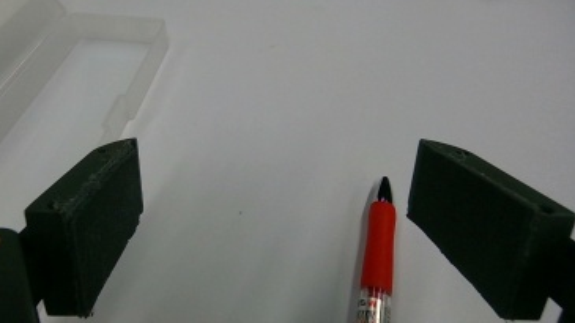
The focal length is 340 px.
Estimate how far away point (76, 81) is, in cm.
22.2
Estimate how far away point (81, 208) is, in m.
0.066
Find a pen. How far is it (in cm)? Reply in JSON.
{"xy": [374, 304], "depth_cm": 12.6}
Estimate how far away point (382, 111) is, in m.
0.202
